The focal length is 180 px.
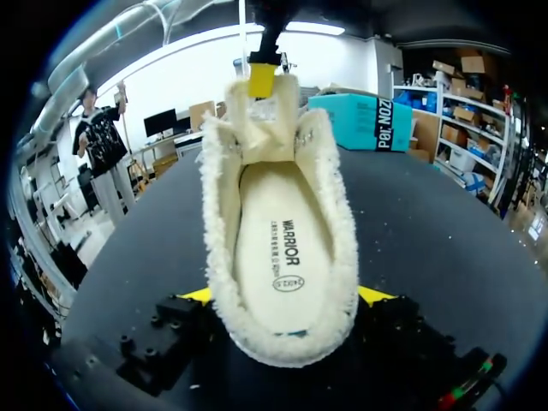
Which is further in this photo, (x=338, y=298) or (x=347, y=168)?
(x=347, y=168)

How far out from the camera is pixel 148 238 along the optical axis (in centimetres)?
17.0

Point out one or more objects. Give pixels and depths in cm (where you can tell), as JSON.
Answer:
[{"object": "cream insole", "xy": [278, 248], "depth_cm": 11.5}, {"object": "fleece-lined tongue", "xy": [266, 116]}, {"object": "shoe", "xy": [282, 343], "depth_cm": 5.6}]

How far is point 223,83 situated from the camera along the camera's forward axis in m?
2.255

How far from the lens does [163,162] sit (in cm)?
227.1

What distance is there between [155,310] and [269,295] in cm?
9.7

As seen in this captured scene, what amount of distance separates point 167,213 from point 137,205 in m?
0.113

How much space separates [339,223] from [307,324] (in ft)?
0.165

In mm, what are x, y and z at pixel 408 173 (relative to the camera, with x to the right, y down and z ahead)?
(243, -90, 287)

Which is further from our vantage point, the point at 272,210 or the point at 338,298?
the point at 272,210

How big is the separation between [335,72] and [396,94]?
4.266 feet

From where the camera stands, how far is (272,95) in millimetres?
120

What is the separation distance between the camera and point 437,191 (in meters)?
0.227

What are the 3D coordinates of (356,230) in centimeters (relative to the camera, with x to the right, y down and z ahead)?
(6.7, 1.1, 16.2)

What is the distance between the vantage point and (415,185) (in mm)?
242

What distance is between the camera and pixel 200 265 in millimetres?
137

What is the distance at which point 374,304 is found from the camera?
68 mm

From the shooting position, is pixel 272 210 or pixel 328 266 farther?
pixel 272 210
